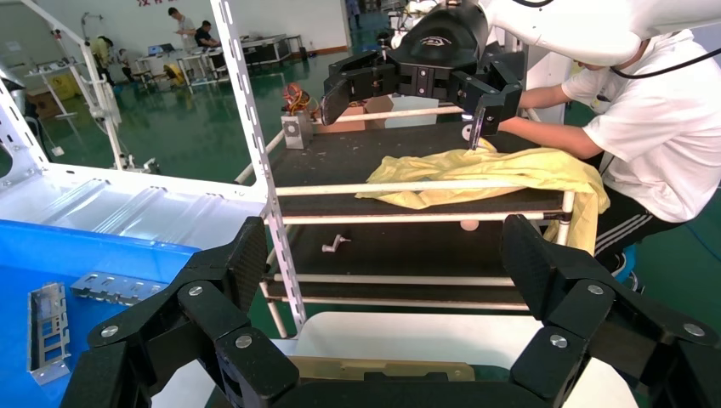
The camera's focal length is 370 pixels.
1. From where the camera is, is point column 185, row 204 the more distant one compared to the yellow cloth at column 484, row 175?
No
2. From where the camera is, is point column 680, row 291 the more distant one compared to point column 53, row 185?
Yes
3. From where the camera is, is point column 312, row 37 the more distant one compared to point column 487, row 301?
Yes
4. From where the camera is, is point column 698, row 115 the more distant one compared to point column 6, row 286?
Yes
